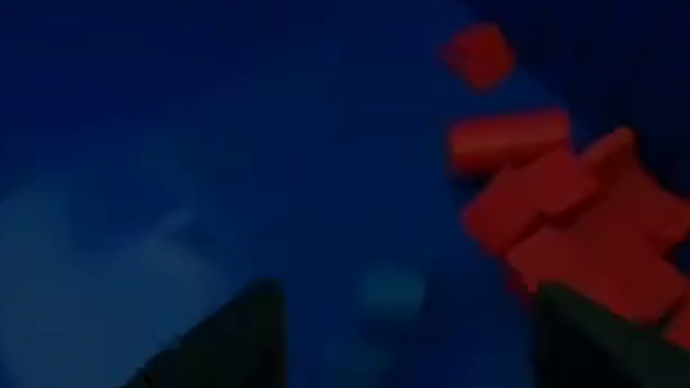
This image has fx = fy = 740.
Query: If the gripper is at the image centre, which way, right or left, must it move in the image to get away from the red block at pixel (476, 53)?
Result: left
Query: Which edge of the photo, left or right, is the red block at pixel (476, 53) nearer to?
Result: right
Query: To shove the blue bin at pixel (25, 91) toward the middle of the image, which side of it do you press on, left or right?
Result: left
